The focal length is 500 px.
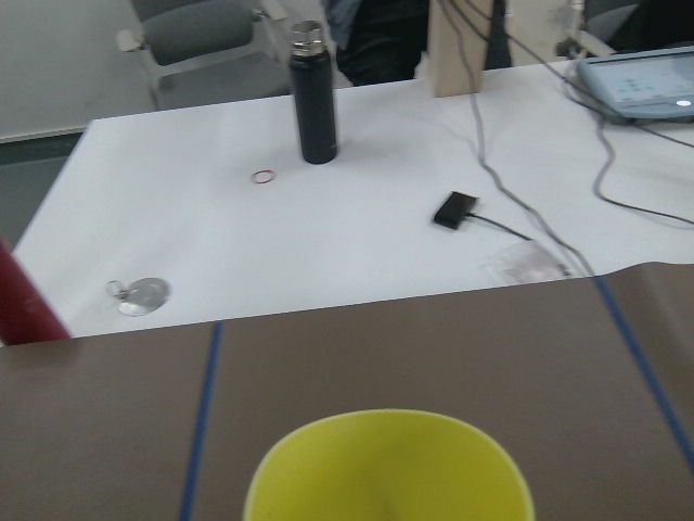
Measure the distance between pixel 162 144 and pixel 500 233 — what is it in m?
0.60

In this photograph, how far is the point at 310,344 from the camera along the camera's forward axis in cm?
52.0

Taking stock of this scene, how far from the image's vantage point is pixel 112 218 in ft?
2.48

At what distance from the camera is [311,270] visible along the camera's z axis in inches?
24.87

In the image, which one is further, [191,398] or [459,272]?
[459,272]

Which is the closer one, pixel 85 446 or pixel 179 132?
pixel 85 446

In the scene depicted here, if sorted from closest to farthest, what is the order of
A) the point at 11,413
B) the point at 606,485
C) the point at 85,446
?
the point at 606,485 < the point at 85,446 < the point at 11,413

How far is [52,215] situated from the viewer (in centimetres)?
78.1

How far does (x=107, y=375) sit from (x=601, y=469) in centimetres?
47.0

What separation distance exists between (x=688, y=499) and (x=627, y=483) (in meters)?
0.04

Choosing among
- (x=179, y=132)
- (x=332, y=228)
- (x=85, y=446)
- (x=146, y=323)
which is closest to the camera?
(x=85, y=446)

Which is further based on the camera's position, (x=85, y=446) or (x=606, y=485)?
(x=85, y=446)

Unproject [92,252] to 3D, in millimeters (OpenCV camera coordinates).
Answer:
(-356, -14, 706)

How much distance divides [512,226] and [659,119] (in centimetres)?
34.9

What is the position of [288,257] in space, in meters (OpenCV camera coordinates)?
(-0.075, -0.006, 0.654)

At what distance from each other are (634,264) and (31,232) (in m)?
0.82

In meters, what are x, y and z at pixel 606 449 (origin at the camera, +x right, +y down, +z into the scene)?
(0.210, 0.151, 0.405)

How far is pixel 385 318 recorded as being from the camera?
1.738 ft

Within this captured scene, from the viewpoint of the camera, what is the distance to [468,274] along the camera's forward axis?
59.6cm

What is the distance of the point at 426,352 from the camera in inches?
19.42

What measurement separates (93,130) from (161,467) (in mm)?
745

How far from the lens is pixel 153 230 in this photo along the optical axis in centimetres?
72.5

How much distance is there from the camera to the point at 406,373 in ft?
1.57
